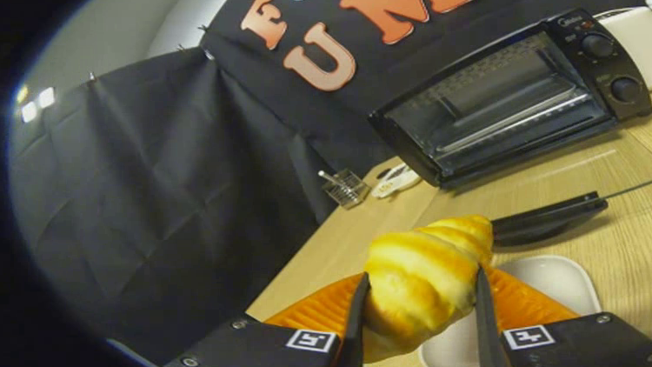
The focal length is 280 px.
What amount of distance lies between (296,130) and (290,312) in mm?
1231

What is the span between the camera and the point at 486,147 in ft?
1.17

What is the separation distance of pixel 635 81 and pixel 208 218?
115.1 centimetres

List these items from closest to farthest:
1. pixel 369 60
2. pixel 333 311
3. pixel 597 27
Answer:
1. pixel 333 311
2. pixel 597 27
3. pixel 369 60

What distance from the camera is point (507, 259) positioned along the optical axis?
0.23 metres

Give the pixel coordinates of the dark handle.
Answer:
(548,217)

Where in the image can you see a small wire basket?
(344, 185)

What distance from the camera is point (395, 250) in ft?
0.45

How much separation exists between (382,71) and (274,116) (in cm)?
57.9

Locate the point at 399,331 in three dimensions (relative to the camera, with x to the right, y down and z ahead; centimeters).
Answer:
(2.7, 7.6, 10.8)

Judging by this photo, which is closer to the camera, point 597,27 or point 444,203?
point 597,27

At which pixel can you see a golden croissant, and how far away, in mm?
(427,276), 119 mm

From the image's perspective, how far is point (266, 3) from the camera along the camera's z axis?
3.068ft

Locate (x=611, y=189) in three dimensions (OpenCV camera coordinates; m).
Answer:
(0.275, 0.010, 0.174)

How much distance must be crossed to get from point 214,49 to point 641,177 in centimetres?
165.9

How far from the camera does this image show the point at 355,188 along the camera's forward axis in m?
0.74

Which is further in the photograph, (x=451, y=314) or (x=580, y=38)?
(x=580, y=38)

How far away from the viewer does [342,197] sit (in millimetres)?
726

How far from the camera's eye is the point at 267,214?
3.598 ft

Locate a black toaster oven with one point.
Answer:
[505, 98]

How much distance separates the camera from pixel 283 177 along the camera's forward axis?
118.6 centimetres

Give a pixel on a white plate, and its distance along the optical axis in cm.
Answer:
(553, 281), 16.2 cm
